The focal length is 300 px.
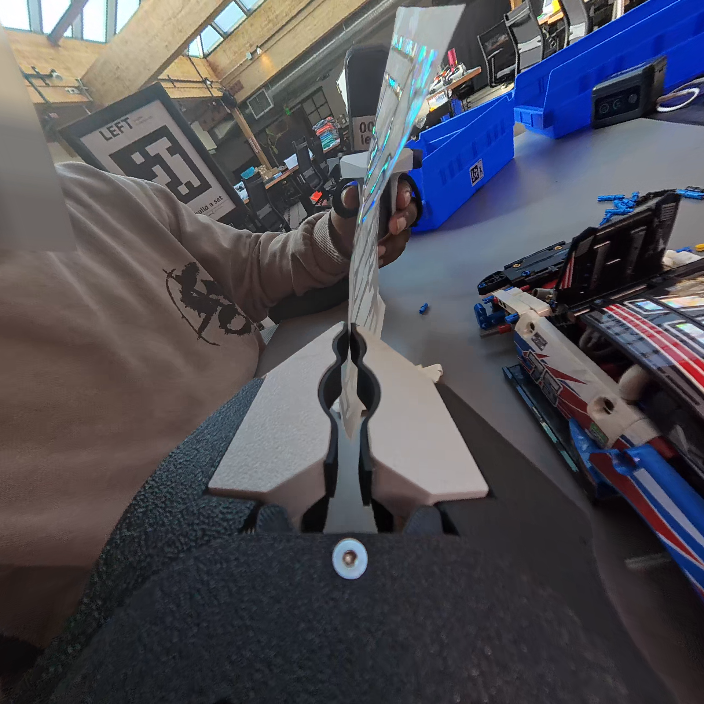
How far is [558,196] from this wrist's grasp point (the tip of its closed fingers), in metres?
0.388

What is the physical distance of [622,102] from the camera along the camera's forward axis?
1.433ft

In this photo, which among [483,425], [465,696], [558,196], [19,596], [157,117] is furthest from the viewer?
[157,117]

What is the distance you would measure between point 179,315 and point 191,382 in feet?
0.283

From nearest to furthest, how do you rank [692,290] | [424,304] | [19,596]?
[692,290], [19,596], [424,304]

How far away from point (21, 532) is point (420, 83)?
0.333 meters

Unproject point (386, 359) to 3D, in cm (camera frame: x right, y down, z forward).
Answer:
(1.2, 0.3, 10.6)

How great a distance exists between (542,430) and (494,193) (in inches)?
17.49

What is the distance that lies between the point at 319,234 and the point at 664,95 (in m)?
0.584

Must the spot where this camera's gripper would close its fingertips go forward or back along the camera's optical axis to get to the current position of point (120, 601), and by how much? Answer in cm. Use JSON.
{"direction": "back", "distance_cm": 10.5}

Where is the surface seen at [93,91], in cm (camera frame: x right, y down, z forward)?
(-420.5, -424.1, 480.8)

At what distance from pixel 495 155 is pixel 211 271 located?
52.7cm

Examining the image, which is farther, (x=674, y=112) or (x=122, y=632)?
(x=674, y=112)

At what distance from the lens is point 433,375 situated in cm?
24.0

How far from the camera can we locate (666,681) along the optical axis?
98mm

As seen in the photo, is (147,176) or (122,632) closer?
(122,632)

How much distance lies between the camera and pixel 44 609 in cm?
21.0

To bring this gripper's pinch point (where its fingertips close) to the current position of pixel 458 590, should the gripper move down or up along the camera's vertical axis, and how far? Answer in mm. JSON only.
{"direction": "down", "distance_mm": 52}

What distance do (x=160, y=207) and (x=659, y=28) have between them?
29.55 inches

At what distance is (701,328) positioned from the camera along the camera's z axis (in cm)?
10.7

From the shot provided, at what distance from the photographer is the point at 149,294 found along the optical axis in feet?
1.079

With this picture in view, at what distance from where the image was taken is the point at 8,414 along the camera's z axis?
0.697 ft

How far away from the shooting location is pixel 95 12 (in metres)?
4.705

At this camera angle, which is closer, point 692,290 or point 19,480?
point 692,290

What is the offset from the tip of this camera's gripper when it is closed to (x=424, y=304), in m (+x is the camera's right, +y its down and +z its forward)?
(0.082, -0.040, 0.185)

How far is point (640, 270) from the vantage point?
0.535ft

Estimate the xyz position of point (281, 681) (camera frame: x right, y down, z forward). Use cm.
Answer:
(-0.9, 4.2, 3.8)
